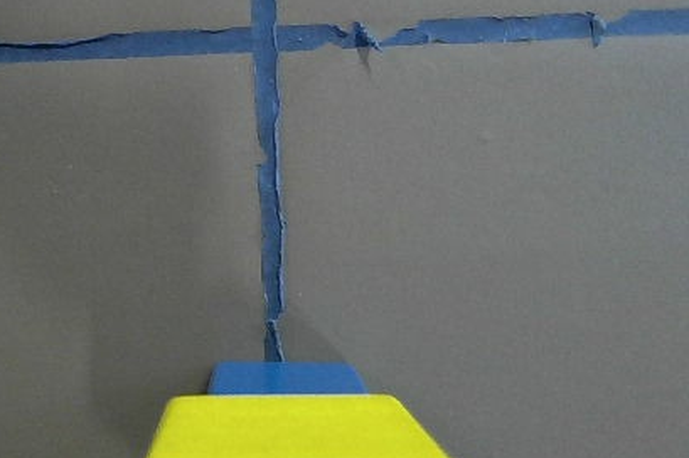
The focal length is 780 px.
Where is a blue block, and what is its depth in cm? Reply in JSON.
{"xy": [231, 378], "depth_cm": 26.5}
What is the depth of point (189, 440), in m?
0.165
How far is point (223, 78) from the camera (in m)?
0.297
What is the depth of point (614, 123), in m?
0.293
